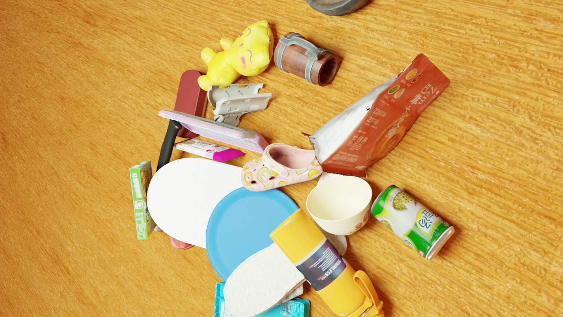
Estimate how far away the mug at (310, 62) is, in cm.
79.6
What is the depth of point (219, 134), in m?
0.85
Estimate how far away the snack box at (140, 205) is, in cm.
97.3
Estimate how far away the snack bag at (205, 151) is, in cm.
97.0
